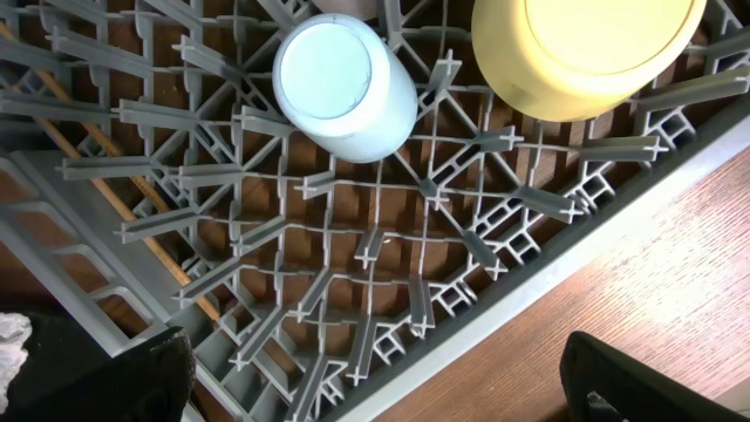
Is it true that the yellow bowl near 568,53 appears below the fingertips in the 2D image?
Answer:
No.
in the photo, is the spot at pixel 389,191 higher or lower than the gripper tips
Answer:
In the photo, the spot at pixel 389,191 appears higher than the gripper tips.
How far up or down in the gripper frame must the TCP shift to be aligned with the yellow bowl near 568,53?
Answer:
It's 6.4 centimetres up.
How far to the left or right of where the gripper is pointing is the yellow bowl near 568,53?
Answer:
Probably 10.2 centimetres to the right.
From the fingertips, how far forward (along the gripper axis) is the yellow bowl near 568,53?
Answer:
14.1 centimetres in the pointing direction.
